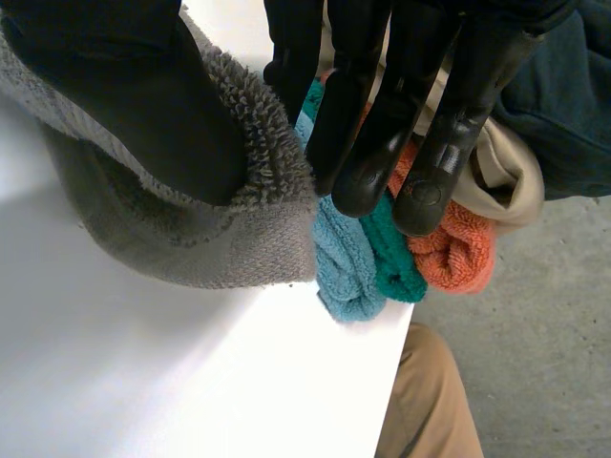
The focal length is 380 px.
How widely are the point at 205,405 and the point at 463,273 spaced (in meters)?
0.179

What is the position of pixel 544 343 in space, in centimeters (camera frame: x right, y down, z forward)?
(46.3, 22.5, 71.0)

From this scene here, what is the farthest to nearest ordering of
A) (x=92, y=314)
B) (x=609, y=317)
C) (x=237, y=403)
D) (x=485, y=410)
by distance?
(x=485, y=410) > (x=609, y=317) > (x=237, y=403) > (x=92, y=314)

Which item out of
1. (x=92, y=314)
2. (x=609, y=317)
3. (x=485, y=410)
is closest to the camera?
(x=92, y=314)

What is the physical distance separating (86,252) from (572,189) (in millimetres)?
278

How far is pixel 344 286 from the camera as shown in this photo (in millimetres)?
301

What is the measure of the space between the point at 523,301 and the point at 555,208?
0.187m

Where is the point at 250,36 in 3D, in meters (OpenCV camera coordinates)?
(-0.054, -0.197, 0.390)

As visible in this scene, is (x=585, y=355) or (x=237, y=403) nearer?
(x=237, y=403)

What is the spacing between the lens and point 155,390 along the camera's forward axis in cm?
20.7

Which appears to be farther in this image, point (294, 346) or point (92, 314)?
point (294, 346)

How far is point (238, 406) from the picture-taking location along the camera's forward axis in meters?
0.240

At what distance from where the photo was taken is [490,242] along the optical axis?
234mm

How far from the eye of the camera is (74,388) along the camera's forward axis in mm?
181

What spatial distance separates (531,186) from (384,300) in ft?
0.479

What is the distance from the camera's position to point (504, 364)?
76.1cm

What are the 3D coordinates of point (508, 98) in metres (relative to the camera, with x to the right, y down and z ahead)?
(0.099, -0.061, 0.180)

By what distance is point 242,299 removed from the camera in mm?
261

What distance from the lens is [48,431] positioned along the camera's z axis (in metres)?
0.170

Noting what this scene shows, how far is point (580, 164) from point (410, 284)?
131 mm

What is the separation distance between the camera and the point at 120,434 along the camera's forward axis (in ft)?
0.624

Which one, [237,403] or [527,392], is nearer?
[237,403]

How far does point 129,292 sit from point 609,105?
0.854 ft
